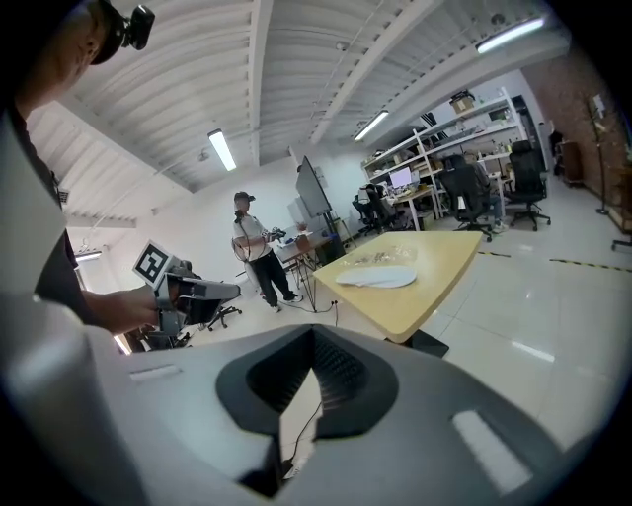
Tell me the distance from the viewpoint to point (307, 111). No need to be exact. 220 centimeters
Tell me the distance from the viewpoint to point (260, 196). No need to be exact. 338 centimeters
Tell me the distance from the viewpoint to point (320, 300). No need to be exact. 195 centimeters
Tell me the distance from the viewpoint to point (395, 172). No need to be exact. 302 centimeters
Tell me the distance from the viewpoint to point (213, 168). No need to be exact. 270 centimeters
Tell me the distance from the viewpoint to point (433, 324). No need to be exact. 90 centimeters
